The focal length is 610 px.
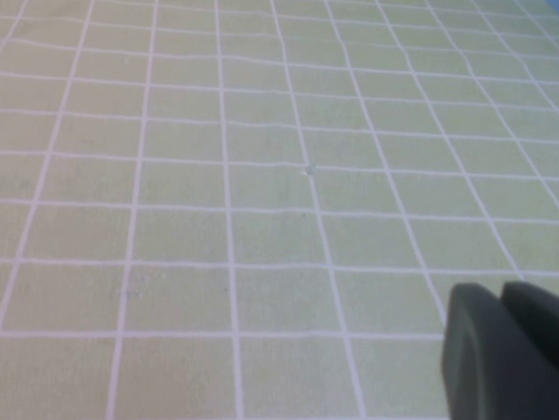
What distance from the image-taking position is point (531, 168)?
0.405 metres

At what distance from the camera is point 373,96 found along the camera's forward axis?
0.440m

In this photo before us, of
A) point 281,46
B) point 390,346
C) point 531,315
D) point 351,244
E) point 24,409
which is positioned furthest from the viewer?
point 281,46

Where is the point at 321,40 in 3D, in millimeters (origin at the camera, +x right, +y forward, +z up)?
(33, 487, 133)

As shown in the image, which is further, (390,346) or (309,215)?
(309,215)

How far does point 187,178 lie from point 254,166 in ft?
0.138

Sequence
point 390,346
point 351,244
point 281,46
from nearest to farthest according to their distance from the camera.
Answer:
1. point 390,346
2. point 351,244
3. point 281,46

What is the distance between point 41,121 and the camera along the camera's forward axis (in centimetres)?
37.2

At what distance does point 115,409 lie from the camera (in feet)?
0.790

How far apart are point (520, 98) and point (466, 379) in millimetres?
403

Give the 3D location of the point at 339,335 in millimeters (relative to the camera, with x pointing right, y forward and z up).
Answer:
(28, 285, -58)

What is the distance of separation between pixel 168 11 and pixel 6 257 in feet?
0.890

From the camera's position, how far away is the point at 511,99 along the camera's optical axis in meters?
0.461

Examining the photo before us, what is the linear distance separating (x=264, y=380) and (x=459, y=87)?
0.297 m

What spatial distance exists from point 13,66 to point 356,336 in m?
0.291

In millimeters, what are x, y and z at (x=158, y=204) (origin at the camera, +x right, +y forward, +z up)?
(-66, 333, 3)

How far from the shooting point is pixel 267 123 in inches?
15.80

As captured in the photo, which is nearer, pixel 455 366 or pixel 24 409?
pixel 455 366

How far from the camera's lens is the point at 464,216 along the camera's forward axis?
0.362m

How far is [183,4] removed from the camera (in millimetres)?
503

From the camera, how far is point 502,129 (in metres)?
0.433

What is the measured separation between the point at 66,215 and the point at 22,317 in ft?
0.220

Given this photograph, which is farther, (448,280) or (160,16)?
(160,16)
